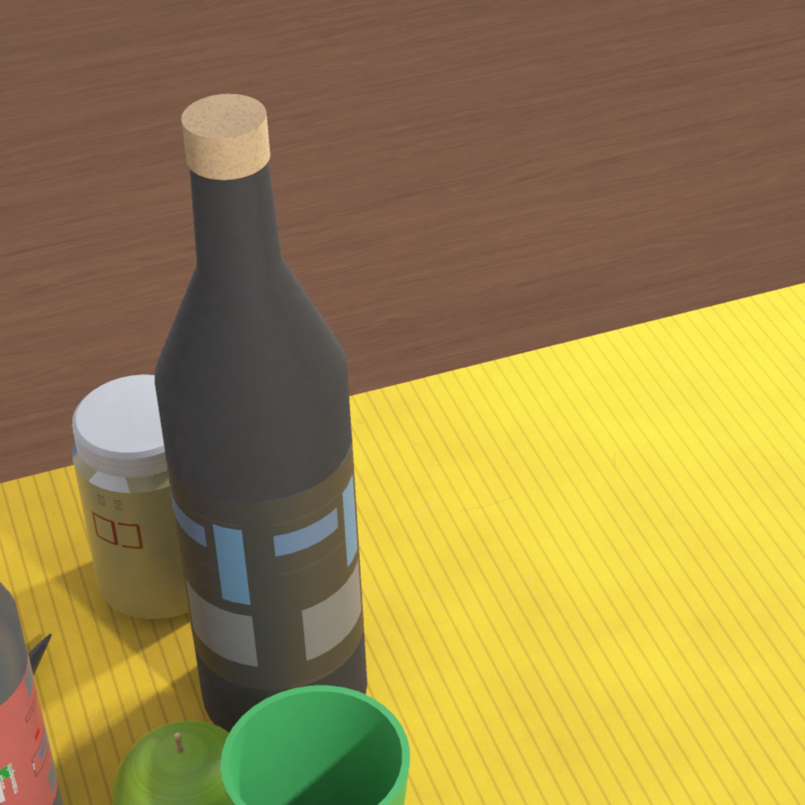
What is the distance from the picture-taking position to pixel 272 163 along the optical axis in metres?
2.376

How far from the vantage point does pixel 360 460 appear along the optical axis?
958 mm

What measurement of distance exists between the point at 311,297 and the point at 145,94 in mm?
534

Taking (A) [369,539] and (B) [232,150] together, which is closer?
(B) [232,150]

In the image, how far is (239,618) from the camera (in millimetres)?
761

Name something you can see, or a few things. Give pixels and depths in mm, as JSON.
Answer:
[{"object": "jar", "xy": [128, 499], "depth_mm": 818}]

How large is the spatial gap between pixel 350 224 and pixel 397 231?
60 mm

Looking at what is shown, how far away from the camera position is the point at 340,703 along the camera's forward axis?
715 millimetres

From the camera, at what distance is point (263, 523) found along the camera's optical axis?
0.724m

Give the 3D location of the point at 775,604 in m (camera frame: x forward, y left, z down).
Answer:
(0.871, -0.177, 0.096)

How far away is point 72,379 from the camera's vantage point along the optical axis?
2.047 metres

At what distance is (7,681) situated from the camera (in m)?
0.685

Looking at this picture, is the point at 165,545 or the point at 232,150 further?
the point at 165,545

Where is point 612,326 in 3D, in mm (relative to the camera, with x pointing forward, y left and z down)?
(2091, -239, -87)

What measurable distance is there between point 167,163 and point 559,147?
20.08 inches

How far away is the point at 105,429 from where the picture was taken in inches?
32.21

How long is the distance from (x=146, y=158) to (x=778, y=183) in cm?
81.0

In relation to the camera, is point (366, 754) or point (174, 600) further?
point (174, 600)
